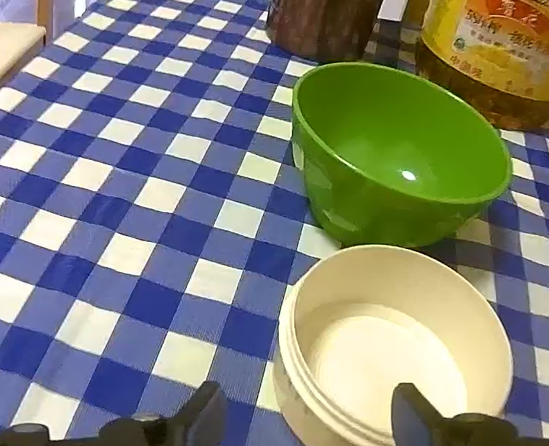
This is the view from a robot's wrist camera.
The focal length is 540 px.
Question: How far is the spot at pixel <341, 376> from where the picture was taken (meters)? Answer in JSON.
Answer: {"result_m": 0.276}

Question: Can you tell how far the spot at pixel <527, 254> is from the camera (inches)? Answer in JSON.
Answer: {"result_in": 14.6}

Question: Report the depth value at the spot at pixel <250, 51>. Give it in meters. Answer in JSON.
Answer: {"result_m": 0.522}

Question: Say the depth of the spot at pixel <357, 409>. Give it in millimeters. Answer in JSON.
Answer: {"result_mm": 264}

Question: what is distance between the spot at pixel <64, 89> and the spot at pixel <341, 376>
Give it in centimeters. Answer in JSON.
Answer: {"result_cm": 32.2}

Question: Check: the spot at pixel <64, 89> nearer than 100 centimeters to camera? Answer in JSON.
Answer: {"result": true}

